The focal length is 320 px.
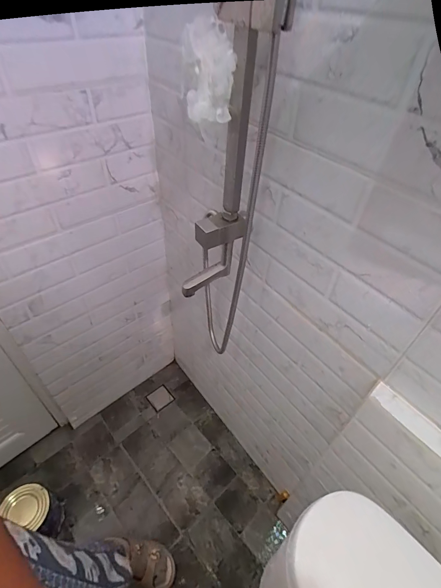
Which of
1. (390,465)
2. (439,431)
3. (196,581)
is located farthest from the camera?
(196,581)

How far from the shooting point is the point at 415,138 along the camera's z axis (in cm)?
35.6

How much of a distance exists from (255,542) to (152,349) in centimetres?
75.9

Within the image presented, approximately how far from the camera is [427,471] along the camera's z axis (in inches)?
19.03

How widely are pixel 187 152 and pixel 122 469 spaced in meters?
1.110

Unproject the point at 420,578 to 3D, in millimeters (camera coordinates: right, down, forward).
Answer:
(293, 417, 472)

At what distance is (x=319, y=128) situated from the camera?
446 mm

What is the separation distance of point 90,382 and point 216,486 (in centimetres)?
59.7

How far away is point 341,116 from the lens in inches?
16.28

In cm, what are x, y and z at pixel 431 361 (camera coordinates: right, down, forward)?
(30.0, 9.6, 45.8)

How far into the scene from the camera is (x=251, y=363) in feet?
2.962

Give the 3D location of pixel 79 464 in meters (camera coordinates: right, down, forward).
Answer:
(-0.524, 0.636, 1.197)

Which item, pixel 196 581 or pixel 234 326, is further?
pixel 196 581

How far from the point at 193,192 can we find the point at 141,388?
95.0 cm

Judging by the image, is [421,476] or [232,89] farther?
[421,476]

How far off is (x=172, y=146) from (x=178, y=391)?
3.386 ft

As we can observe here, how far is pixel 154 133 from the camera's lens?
0.753 metres

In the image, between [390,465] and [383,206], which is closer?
[383,206]

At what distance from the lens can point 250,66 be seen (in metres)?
0.431

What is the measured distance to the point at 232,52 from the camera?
0.433 metres

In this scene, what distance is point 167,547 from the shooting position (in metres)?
1.037

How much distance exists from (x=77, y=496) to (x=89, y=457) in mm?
126

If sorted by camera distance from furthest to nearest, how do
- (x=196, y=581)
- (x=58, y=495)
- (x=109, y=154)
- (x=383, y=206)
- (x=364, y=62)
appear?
1. (x=58, y=495)
2. (x=196, y=581)
3. (x=109, y=154)
4. (x=383, y=206)
5. (x=364, y=62)
